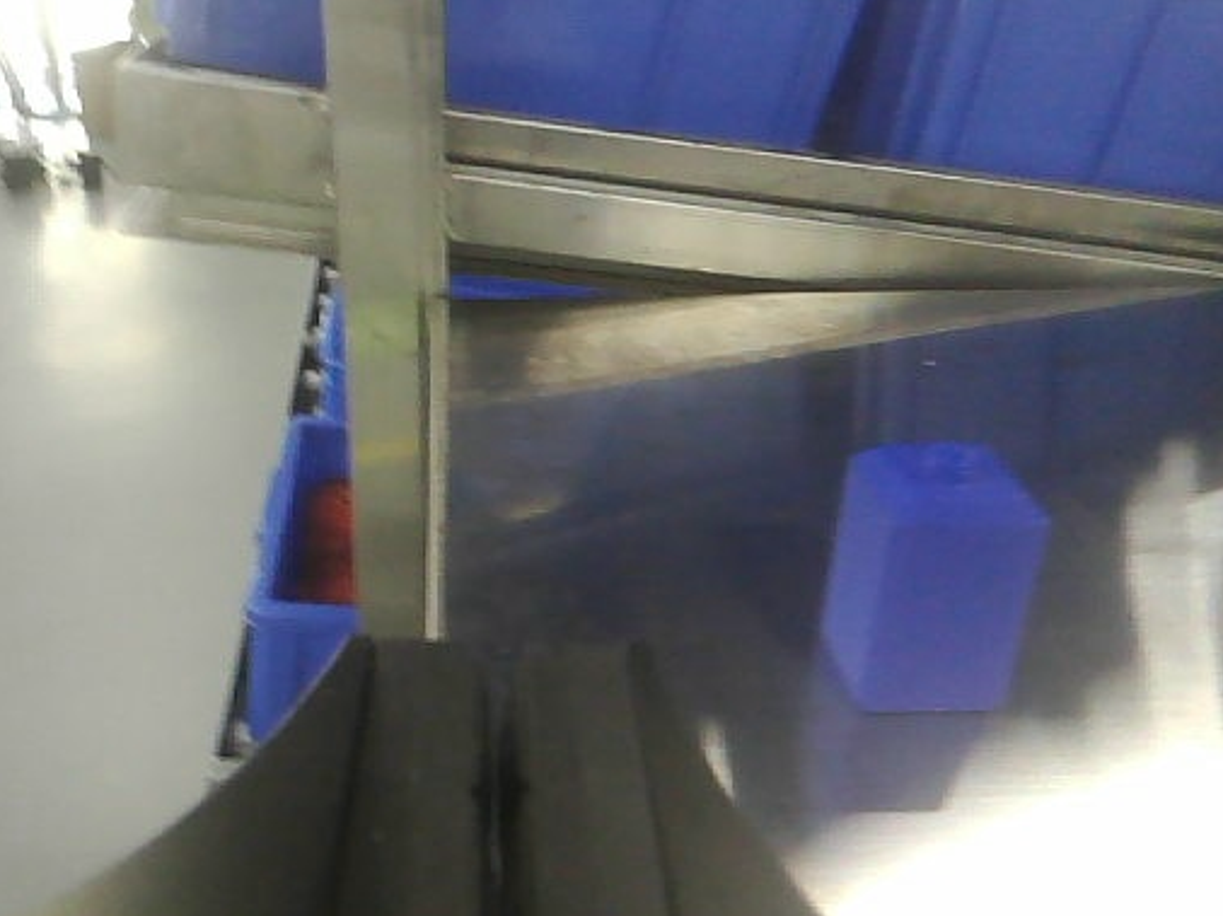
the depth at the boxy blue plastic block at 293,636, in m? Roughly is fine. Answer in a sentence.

Relative to the camera, the boxy blue plastic block at 293,636 sits at a depth of 0.95 meters.

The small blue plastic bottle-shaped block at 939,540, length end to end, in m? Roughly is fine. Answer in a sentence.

The estimated length of the small blue plastic bottle-shaped block at 939,540 is 0.08 meters.

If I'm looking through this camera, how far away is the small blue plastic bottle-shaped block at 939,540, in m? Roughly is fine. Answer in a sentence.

The estimated depth of the small blue plastic bottle-shaped block at 939,540 from the camera is 0.33 meters.

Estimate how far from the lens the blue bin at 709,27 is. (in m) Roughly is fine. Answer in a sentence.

The camera is separated from the blue bin at 709,27 by 0.77 meters.

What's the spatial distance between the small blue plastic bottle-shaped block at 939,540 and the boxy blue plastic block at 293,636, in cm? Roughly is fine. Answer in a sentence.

The estimated distance from the boxy blue plastic block at 293,636 to the small blue plastic bottle-shaped block at 939,540 is 68 centimeters.

